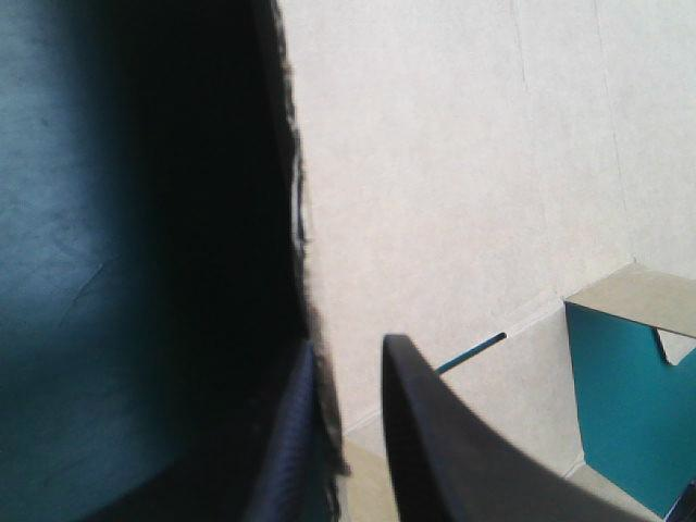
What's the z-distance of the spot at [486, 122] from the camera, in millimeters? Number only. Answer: 290
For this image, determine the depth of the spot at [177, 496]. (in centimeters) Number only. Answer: 6.3
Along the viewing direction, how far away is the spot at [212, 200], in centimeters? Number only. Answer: 19.3
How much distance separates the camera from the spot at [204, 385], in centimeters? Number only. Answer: 19.1
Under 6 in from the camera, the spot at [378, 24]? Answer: No
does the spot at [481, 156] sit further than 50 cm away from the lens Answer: No
